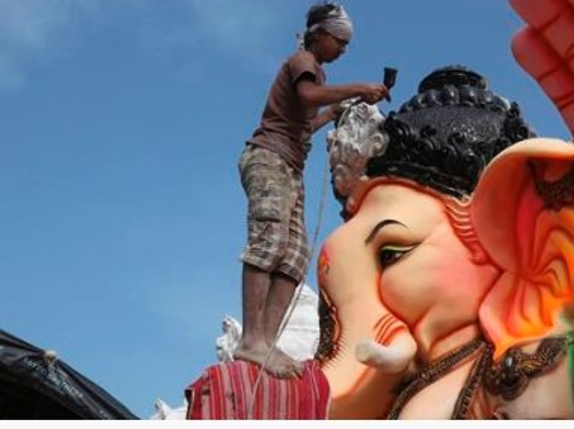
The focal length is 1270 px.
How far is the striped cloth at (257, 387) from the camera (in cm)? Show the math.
Edges: (186, 389), (329, 389)
Actual span ~ 37.6 cm
Span in the image = 329 - 186 = 143 px
Depth = focal length * actual span / span in the image = 1270 * 37.6 / 143 = 333.9 cm
